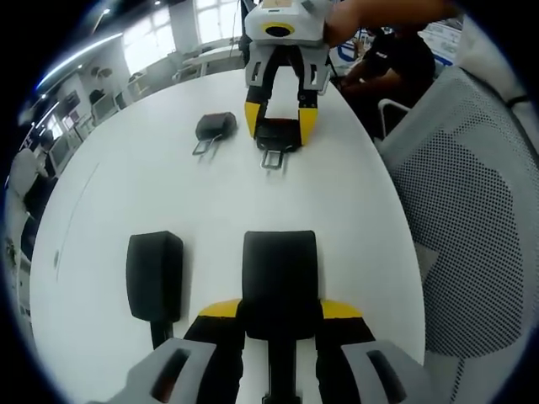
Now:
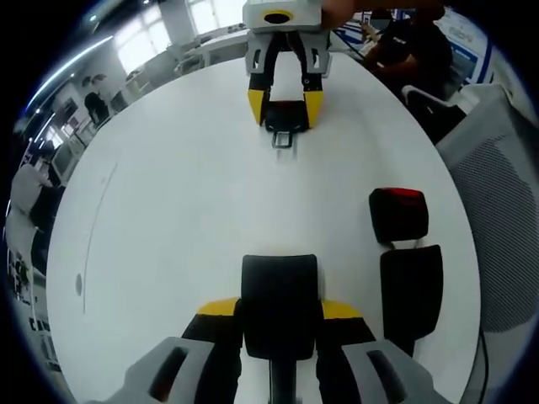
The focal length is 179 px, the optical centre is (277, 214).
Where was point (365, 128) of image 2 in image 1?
hidden
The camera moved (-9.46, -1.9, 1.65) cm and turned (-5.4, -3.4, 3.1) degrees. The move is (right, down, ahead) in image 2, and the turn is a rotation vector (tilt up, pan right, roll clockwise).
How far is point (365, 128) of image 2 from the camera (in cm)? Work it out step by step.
Same point in image 1: hidden, so can't triangulate
Estimated depth ~ 19.8 cm
